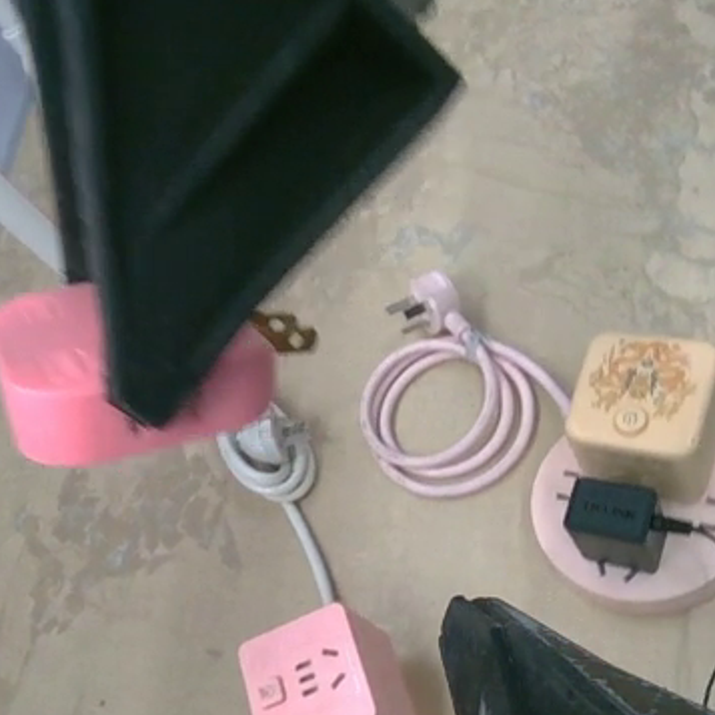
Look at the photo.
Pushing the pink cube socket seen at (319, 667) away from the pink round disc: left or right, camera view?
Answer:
left
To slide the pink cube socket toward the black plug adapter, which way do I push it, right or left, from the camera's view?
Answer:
right
